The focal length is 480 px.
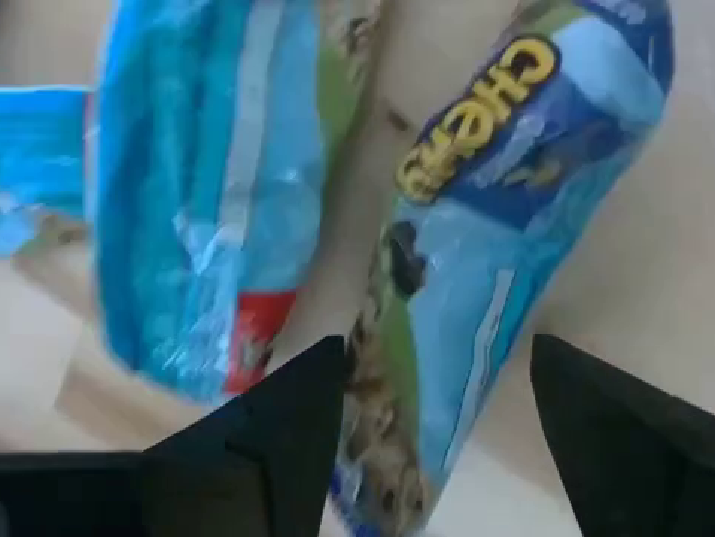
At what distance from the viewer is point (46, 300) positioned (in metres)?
0.150

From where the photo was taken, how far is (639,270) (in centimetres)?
9.1

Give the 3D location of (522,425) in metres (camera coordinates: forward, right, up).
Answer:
(0.111, 0.039, -0.037)

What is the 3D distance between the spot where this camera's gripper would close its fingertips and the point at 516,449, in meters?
0.032

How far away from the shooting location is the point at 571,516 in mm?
116

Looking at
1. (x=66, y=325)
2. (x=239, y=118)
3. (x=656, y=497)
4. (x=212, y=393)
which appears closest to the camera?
(x=656, y=497)

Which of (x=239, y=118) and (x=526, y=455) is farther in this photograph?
(x=526, y=455)

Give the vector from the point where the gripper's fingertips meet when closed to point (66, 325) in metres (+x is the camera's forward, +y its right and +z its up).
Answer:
(0.044, -0.106, 0.002)

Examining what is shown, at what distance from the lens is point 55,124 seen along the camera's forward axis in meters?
0.102

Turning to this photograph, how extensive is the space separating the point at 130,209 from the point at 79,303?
2.87 inches

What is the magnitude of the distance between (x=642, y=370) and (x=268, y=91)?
9.2cm

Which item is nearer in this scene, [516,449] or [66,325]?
[516,449]

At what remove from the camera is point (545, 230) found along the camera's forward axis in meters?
0.077

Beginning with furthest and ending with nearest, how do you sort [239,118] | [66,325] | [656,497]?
[66,325] → [239,118] → [656,497]

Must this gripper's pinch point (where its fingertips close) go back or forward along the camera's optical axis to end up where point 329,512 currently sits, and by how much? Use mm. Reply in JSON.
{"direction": "forward", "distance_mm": 32}

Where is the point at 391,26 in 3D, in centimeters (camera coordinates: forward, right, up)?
(9.1, 0.6, 4.6)

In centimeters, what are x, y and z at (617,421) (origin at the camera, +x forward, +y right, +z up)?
(6.9, 3.9, -2.3)

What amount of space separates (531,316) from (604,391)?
2.9cm

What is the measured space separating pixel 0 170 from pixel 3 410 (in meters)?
0.106

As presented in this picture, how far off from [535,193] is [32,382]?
0.171 metres

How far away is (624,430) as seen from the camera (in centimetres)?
6.8

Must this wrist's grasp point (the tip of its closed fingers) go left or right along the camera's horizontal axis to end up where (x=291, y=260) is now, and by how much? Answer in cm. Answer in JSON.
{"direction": "left", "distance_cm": 3.2}

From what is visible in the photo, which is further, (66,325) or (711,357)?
(66,325)

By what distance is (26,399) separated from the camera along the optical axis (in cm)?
17.1

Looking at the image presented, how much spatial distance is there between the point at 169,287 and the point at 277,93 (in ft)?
0.142

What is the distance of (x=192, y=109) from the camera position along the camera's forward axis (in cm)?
8.0

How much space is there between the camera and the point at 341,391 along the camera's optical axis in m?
0.098
